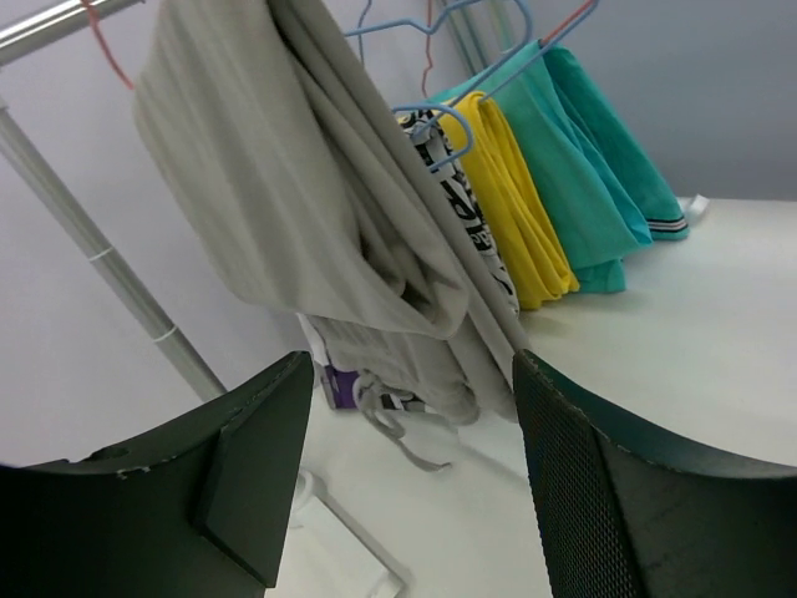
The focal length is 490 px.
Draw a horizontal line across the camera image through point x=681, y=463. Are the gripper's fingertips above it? Yes.
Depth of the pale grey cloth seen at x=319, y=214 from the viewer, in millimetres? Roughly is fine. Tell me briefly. Around 226 millimetres.
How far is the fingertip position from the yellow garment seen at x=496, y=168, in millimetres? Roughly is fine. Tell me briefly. Roughly 356 millimetres.
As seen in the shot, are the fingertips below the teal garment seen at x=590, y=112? Yes.
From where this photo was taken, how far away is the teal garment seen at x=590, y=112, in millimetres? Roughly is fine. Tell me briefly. About 470 millimetres from the camera.
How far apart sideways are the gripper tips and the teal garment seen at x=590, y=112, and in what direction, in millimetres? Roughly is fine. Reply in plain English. Roughly 176 millimetres to the right for the teal garment seen at x=590, y=112.
